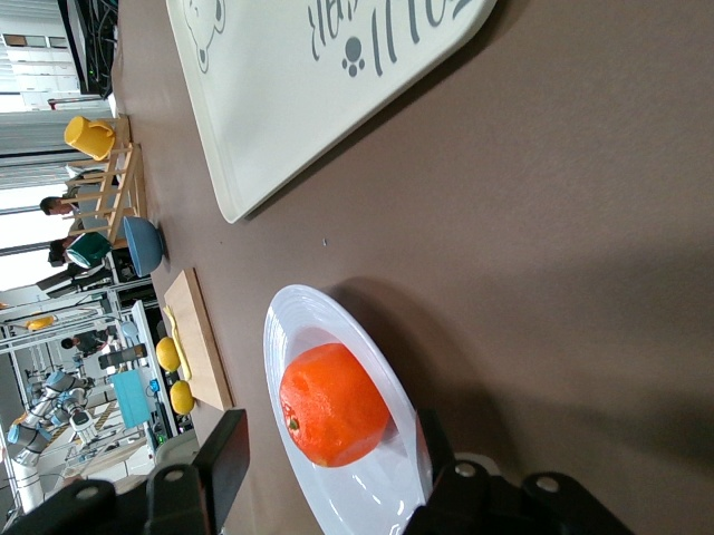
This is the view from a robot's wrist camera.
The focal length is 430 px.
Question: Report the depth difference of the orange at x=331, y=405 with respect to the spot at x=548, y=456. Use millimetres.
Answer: ~61 millimeters

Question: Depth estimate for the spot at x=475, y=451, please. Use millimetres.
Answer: ~223 millimeters

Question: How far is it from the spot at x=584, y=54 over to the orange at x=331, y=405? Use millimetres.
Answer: ~202 millimeters

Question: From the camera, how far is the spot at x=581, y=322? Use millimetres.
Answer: ~158 millimeters

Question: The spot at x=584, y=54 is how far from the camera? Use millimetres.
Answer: ~137 millimeters

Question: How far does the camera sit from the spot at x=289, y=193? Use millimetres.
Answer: ~342 millimeters

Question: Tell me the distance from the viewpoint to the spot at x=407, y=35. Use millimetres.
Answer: ~194 millimeters

